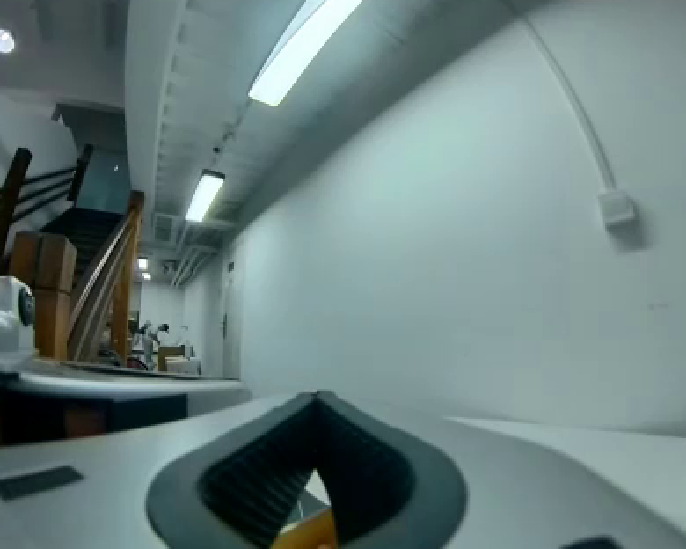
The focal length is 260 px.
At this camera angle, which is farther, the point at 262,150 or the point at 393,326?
the point at 262,150

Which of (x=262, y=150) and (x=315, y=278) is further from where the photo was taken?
(x=262, y=150)

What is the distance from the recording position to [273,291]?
87.27 inches

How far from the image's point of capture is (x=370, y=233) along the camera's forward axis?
134.4cm

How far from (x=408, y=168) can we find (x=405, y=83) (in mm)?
507

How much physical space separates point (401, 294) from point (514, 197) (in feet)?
1.924

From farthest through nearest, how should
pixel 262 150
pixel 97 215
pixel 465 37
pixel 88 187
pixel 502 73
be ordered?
pixel 88 187 → pixel 97 215 → pixel 262 150 → pixel 465 37 → pixel 502 73

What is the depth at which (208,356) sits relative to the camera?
4.103 meters

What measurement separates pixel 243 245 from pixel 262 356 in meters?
1.372

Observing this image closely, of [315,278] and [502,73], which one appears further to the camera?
[315,278]

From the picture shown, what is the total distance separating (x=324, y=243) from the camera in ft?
5.457

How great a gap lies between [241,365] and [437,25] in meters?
3.258

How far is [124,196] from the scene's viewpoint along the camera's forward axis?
4257 millimetres

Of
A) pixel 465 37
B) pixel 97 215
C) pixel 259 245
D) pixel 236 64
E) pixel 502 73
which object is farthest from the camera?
pixel 97 215

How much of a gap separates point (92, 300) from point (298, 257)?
133.0 cm

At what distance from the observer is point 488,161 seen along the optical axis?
86.9 centimetres

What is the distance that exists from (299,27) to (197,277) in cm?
475.1

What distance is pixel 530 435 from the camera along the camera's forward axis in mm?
609

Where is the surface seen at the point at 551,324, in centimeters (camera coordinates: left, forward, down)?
(-62.2, 68.7, 15.3)

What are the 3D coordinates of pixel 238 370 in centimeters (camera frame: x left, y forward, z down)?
(117.7, 280.8, 110.6)

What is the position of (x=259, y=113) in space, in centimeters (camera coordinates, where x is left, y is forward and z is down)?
(61.6, 174.1, -121.4)

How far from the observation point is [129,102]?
3.841ft

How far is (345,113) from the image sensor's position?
1.591 meters
